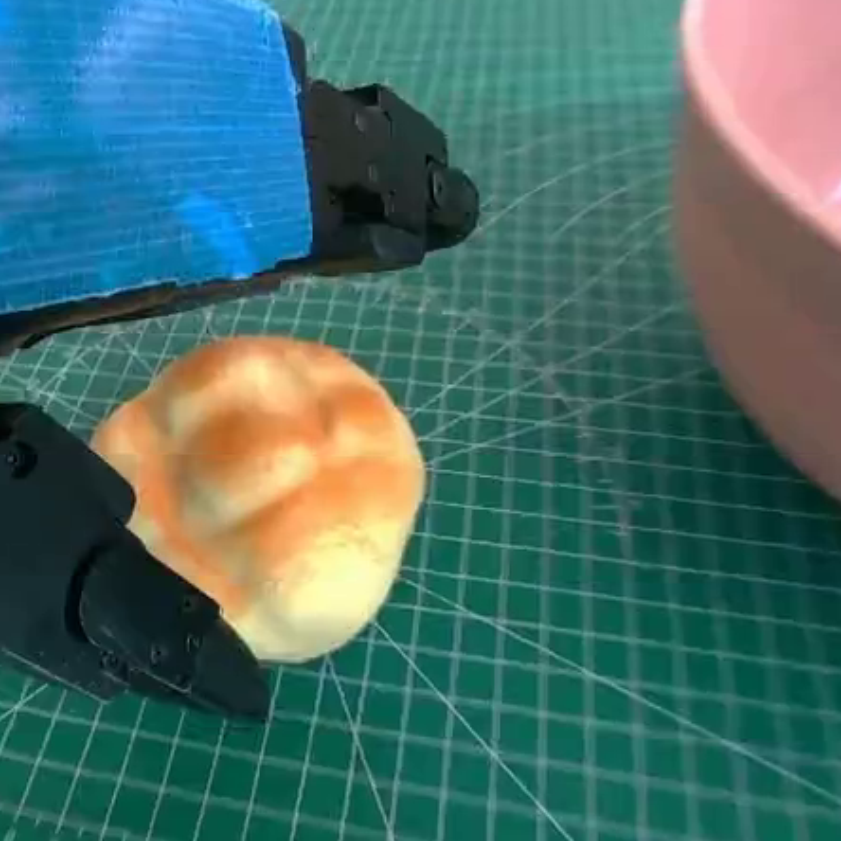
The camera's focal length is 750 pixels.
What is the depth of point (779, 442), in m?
0.146
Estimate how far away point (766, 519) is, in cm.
17.7
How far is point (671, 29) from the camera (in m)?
0.318
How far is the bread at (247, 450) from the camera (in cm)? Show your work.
Real span ~ 6.2 cm
Endpoints: (167, 369), (389, 592)
Span in pixels = sqrt((389 - 167)**2 + (592 - 369)**2) = 315 px
Depth = focal length * real span / span in pixels = 750 * 6.2 / 315 = 14.8 cm
